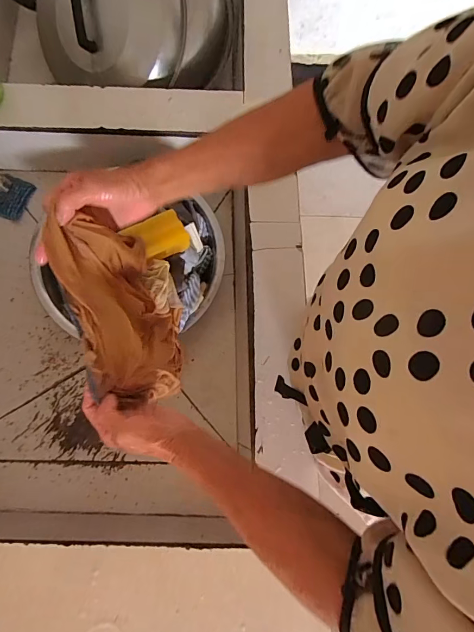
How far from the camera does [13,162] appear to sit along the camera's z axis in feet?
2.352

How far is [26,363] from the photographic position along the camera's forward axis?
0.660 meters

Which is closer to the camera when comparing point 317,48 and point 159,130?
point 159,130

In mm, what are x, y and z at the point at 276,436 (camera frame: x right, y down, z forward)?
(54, 185, 572)

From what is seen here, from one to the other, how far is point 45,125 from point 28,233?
0.732 feet

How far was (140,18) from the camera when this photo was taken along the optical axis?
0.648m

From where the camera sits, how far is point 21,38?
80.0 cm

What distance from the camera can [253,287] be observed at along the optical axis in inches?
24.37

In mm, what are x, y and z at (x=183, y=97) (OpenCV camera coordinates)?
(-107, -415, 670)

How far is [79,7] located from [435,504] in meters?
0.885

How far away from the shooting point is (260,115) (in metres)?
0.347

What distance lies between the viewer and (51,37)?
0.697 metres

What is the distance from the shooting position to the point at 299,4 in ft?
4.229

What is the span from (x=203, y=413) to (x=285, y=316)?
0.821 ft

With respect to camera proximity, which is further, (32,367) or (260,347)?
(32,367)

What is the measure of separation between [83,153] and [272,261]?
1.475ft

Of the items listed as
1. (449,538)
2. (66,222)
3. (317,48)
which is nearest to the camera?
(449,538)

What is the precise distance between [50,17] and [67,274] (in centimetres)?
67.6

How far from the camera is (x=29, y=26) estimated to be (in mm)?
797

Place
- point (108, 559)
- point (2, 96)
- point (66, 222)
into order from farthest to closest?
point (2, 96) → point (108, 559) → point (66, 222)

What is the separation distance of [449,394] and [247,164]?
0.276m

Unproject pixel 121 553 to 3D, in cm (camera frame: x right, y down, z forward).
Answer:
(-16.2, 32.5, 48.8)
